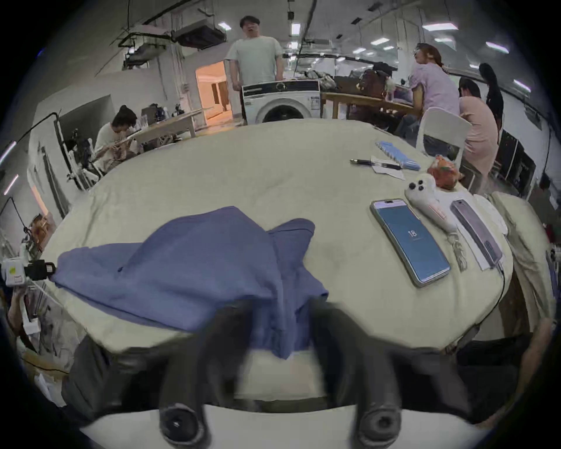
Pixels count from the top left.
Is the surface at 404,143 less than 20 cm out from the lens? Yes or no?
No
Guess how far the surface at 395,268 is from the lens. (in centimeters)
16.3 cm
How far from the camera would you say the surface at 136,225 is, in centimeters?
26.9 cm
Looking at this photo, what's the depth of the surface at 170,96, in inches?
144.0 in
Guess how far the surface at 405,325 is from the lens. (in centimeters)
11.4 cm
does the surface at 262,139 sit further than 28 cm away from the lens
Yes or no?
Yes
